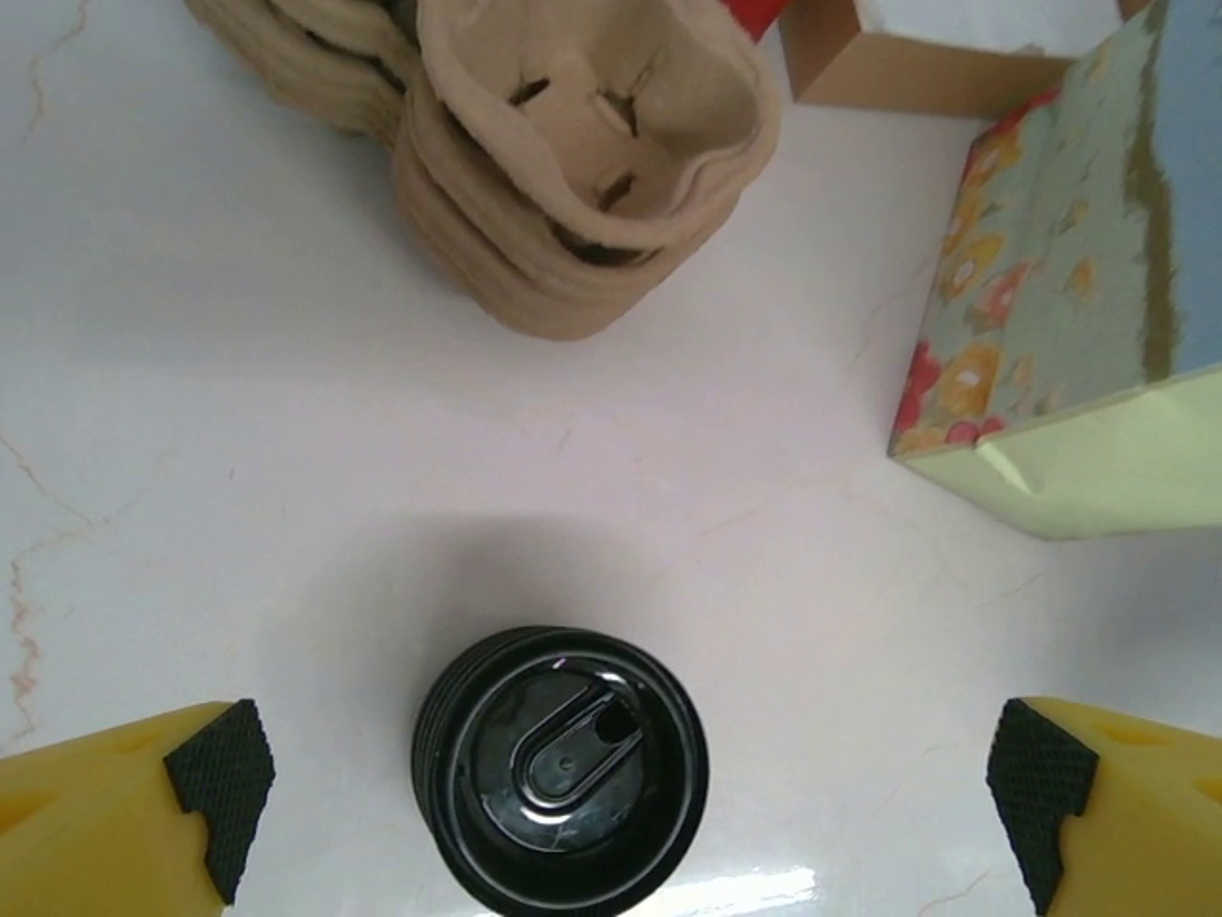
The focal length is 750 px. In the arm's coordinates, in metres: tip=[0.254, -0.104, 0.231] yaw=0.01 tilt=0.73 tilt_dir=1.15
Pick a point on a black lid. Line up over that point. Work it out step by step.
Black lid: pixel (558, 749)
Where the gripper would land: (432, 657)
Offset right in the image ≈ 0.037 m
Offset up in the image ≈ -0.028 m
Image right, in the arm's axes = (cos(yaw), sin(yaw)) = (cos(0.01), sin(0.01)) = (1.000, 0.010)
Image up, in the arm's axes = (-sin(yaw), cos(yaw)) = (-0.010, 1.000)
Move = offset right * image right + offset up * image up = 0.037 * (1.000, 0.010) + (-0.028) * (-0.010, 1.000) = (0.037, -0.028) m
Target = tip + move = (0.254, -0.104) + (0.037, -0.028) = (0.291, -0.132) m
Distance to move = sqrt(0.037^2 + (-0.028)^2) = 0.046 m
Lined up already (within 0.02 m)? 0.046 >= 0.02, so no
